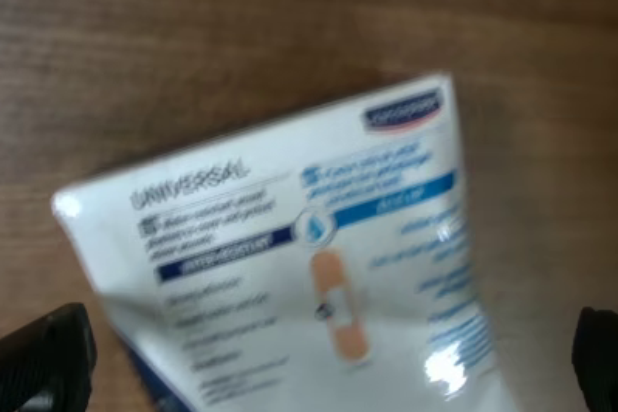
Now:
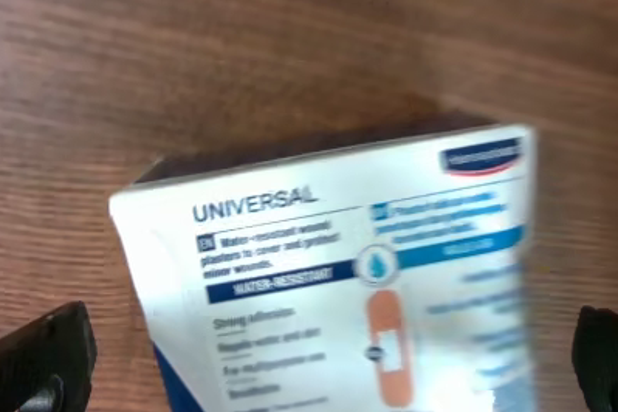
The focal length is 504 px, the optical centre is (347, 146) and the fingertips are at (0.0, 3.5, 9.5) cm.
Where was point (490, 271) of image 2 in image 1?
[425, 219]
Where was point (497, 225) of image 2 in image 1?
[427, 174]
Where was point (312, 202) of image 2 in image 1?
[244, 175]
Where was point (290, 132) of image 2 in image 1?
[236, 117]
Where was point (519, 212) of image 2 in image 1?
[447, 160]
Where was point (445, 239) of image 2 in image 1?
[377, 194]
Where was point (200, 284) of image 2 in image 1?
[149, 266]
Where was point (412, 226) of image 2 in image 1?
[343, 186]
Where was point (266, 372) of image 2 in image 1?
[223, 342]
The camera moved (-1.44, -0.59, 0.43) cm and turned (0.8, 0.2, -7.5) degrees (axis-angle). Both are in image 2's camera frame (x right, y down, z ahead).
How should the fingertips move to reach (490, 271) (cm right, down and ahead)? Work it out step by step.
Same point in image 1: (425, 219)
Lens distortion: small
With the camera's turn undone = (425, 219) rotated by (-0.8, -0.2, 7.5) degrees = (413, 236)
Parallax in x = 413 − 490 = -77 px
Pixels from centre = 413 − 347 = 66 px
Depth = (focal length × move right − pixels from centre × move ahead) ÷ parallax = (504 × (-1.44) − 66 × 0.43) ÷ (-77) = (-725.76 − 28.38) ÷ (-77) = -754.14 ÷ (-77) = 9.8 cm
Right of the camera = (x − centre x) × depth ÷ focal length = (490 − 347) × 9.8 ÷ 504 = 2.8 cm
Down from the camera = (y − centre y) × depth ÷ focal length = (271 − 146) × 9.8 ÷ 504 = 2.4 cm
Offset = (right, down, depth) − fingertips = (2.8, 2.4, 9.8) − (0.0, 3.5, 9.5) = (2.8, -1.1, 0.3) cm
If I closed now, would that point be between the fingertips? maybe
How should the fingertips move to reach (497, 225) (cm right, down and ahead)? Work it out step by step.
Same point in image 1: (427, 174)
Lens distortion: small
With the camera's turn undone = (427, 174) rotated by (-0.8, -0.2, 7.5) degrees = (420, 191)
Parallax in x = 420 − 497 = -77 px
Pixels from centre = 420 − 347 = 73 px
Depth = (focal length × move right − pixels from centre × move ahead) ÷ parallax = (504 × (-1.44) − 73 × 0.43) ÷ (-77) = (-725.76 − 31.39) ÷ (-77) = -757.15 ÷ (-77) = 9.8 cm
Right of the camera = (x − centre x) × depth ÷ focal length = (497 − 347) × 9.8 ÷ 504 = 2.9 cm
Down from the camera = (y − centre y) × depth ÷ focal length = (225 − 146) × 9.8 ÷ 504 = 1.5 cm
Offset = (right, down, depth) − fingertips = (2.9, 1.5, 9.8) − (0.0, 3.5, 9.5) = (2.9, -2.0, 0.3) cm
If I closed now, would that point be between the fingertips? maybe
